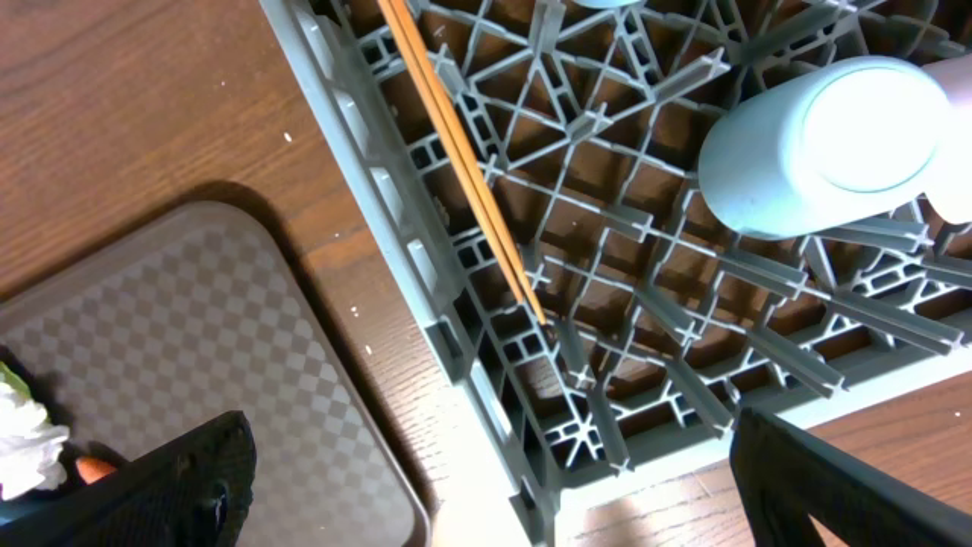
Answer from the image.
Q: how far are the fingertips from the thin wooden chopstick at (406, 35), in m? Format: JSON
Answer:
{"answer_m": 0.248}
